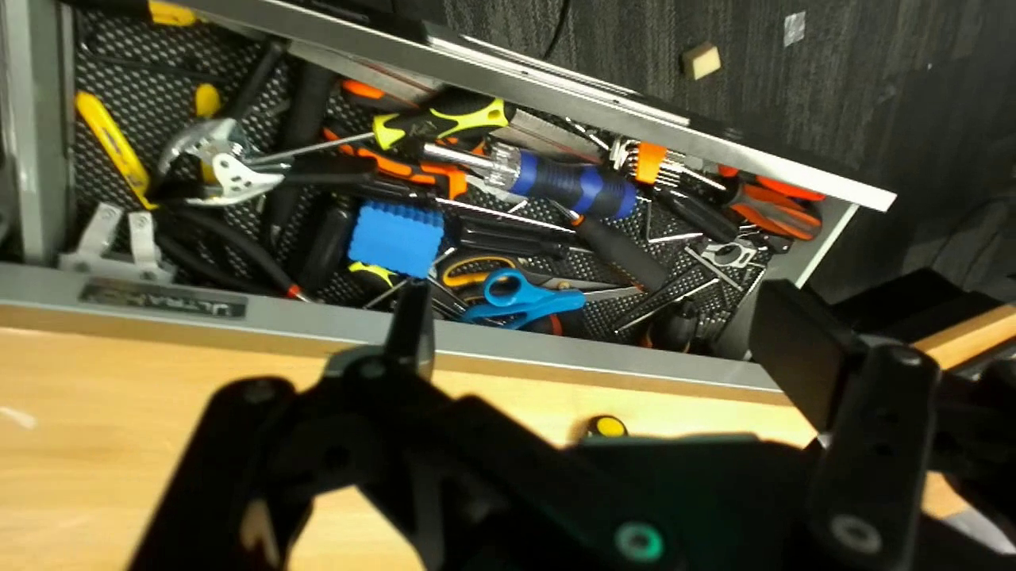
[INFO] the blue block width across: 6.3 cm
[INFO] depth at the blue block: 43.4 cm
